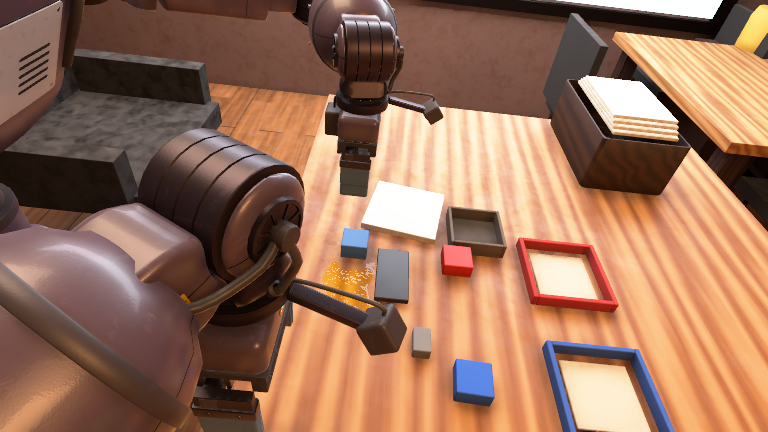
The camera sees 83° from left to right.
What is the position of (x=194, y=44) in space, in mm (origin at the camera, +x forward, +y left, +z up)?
(2638, 1140, 1032)

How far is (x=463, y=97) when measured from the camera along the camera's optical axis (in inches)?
109.17

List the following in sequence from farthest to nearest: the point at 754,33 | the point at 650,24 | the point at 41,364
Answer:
the point at 650,24 > the point at 754,33 > the point at 41,364

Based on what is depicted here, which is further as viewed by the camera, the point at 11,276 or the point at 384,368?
the point at 384,368

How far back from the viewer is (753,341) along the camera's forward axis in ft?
2.324

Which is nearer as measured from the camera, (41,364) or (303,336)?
(41,364)

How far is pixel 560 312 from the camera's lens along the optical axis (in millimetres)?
715

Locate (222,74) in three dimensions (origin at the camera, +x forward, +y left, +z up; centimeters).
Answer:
(275.3, 101.4, 88.9)

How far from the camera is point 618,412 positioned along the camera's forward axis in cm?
59.0

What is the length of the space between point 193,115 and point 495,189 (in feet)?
3.575

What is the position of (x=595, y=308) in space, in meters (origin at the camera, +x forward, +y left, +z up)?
(0.718, -0.347, -0.152)

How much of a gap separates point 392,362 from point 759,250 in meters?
0.804

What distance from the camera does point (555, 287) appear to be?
29.51 inches

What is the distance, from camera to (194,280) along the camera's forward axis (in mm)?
212

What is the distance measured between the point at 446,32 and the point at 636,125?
1.821 m

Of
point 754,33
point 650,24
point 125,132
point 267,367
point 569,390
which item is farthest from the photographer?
point 650,24

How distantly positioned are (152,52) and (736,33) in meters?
3.235

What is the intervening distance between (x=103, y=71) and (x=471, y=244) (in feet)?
4.722

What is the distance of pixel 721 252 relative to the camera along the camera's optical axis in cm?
86.9

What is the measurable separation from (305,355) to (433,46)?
2330mm

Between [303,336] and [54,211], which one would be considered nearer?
[303,336]

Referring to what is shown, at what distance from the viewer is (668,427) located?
22.14 inches

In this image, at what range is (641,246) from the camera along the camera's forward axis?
0.859m
